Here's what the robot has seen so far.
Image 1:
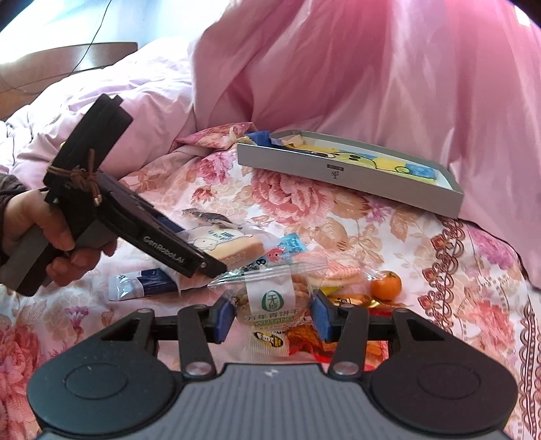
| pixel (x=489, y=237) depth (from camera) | 258 mm. |
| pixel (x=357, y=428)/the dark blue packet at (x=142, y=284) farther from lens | The dark blue packet at (x=142, y=284). |
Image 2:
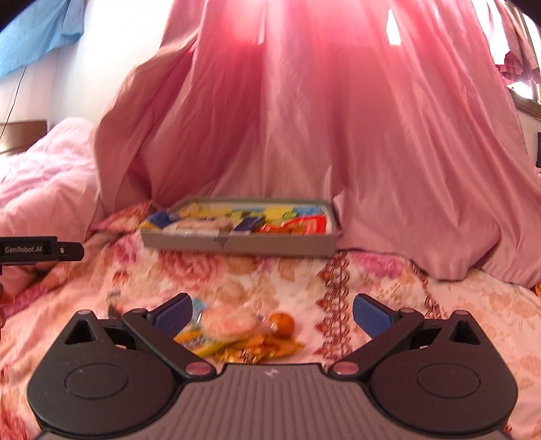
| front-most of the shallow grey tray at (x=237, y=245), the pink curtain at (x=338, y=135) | The shallow grey tray. |
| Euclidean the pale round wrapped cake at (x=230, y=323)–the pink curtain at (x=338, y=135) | 481 mm. |
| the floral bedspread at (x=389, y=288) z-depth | 346 mm. |
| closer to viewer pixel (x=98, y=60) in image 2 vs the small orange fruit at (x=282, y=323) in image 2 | The small orange fruit at (x=282, y=323) in image 2. |
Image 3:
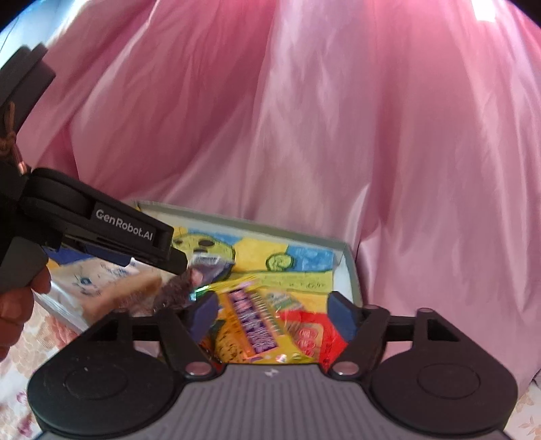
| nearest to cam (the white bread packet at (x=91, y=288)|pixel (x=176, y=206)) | The white bread packet at (x=91, y=288). |
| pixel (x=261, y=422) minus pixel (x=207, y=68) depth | -327 mm. |
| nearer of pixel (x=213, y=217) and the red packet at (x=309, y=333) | The red packet at (x=309, y=333). |
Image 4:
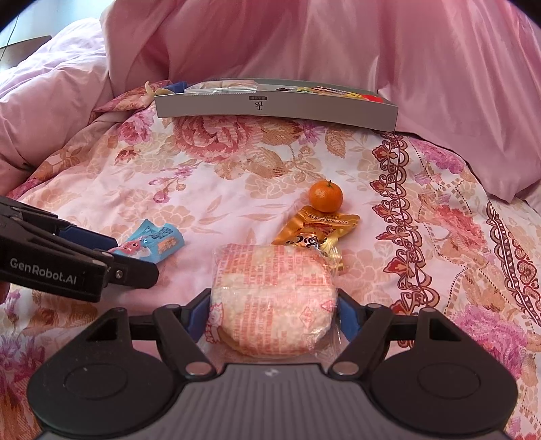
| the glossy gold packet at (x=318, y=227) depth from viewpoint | 213 mm. |
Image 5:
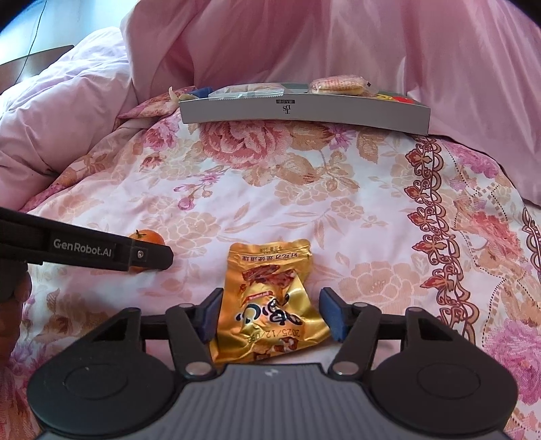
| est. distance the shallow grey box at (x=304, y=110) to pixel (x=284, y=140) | 52 mm. |
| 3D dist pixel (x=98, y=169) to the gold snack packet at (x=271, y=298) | 406 mm. |
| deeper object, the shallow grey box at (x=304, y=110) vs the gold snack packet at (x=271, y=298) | The shallow grey box. |
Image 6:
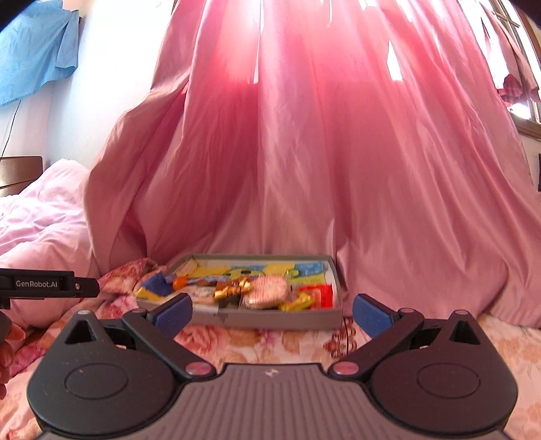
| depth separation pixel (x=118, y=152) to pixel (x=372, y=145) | 97 mm. |
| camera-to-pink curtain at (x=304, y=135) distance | 497 mm. |
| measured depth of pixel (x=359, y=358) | 61 mm. |
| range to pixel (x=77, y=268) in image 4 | 85 mm. |
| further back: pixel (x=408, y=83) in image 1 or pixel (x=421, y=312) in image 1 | Pixel (x=408, y=83) in image 1. |
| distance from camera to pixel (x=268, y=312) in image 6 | 338 mm. |
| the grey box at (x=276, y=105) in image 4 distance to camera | 279 mm. |
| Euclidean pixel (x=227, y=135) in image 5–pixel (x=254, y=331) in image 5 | 299 mm. |
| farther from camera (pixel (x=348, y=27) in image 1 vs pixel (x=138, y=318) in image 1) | Pixel (x=348, y=27) in image 1. |
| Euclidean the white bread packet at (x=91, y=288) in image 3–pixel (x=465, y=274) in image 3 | 433 mm. |
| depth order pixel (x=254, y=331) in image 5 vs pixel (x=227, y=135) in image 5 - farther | Pixel (x=227, y=135) in image 5. |
